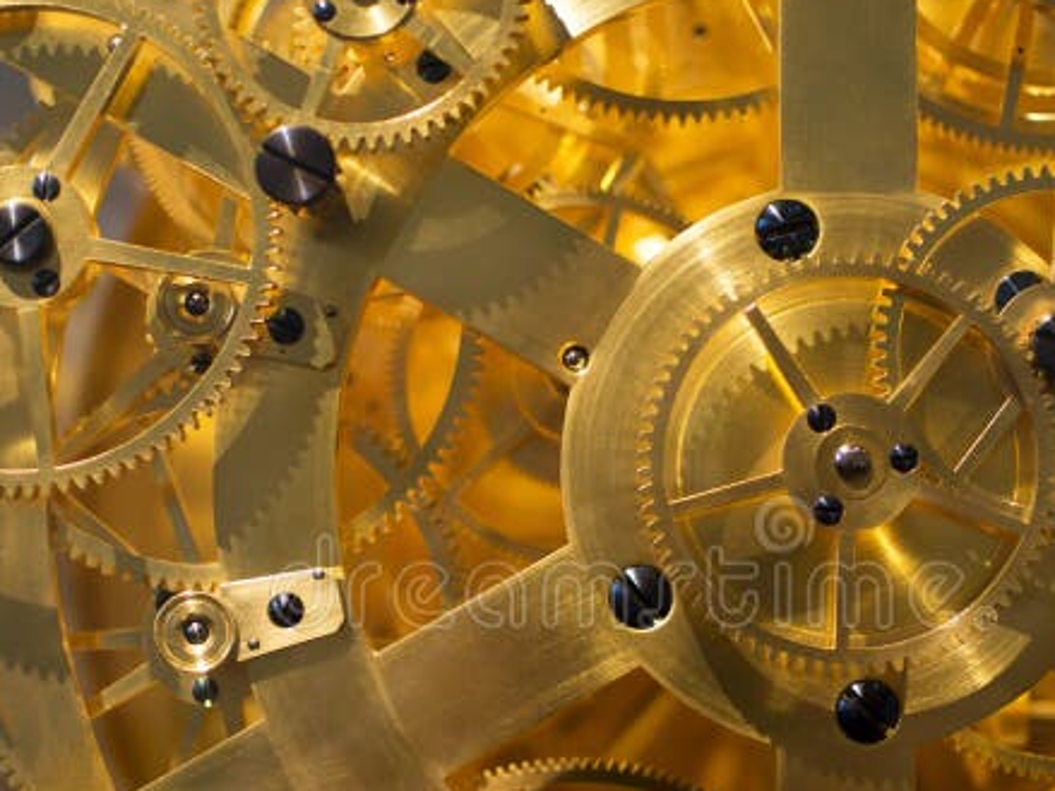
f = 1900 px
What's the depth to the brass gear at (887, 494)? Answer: 0.372 meters
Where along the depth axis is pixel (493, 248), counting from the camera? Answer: 0.390 meters
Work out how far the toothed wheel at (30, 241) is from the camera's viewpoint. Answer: 0.378 meters
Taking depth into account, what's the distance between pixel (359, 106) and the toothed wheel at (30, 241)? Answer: 0.071 meters
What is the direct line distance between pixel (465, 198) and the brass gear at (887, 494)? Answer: 0.106 meters
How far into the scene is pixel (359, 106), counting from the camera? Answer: 0.390 meters
